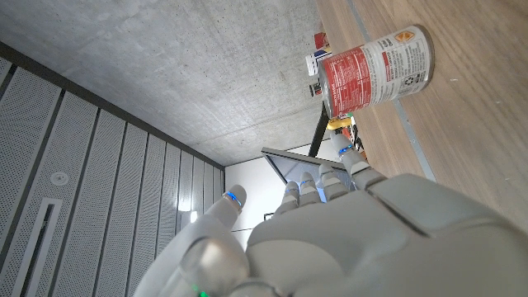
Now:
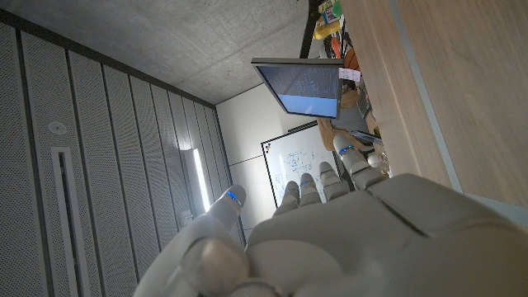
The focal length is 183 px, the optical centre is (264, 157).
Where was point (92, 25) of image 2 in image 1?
[129, 92]
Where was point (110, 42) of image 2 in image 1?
[140, 106]
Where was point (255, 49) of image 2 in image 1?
[269, 125]
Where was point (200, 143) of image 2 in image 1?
[201, 206]
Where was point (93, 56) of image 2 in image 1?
[122, 115]
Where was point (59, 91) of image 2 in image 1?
[77, 143]
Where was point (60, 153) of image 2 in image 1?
[50, 205]
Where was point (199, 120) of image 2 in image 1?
[205, 180]
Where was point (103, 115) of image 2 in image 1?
[111, 168]
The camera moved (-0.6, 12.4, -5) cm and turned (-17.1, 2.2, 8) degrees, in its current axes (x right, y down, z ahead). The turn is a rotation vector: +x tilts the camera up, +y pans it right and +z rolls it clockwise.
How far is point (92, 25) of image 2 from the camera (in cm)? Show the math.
Match in image 1: (129, 92)
Lens distortion: small, but non-square pixels can throw off triangulation
Depth: about 118.5 cm
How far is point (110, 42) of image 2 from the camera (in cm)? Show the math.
Match in image 1: (140, 106)
Lens distortion: small, but non-square pixels can throw off triangulation
Depth: about 133.0 cm
